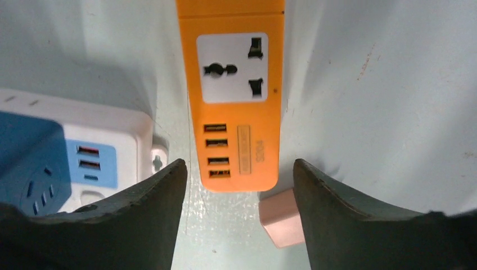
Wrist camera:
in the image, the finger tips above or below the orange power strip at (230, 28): Below.
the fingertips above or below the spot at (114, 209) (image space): Above.
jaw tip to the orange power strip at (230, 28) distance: 8 cm.
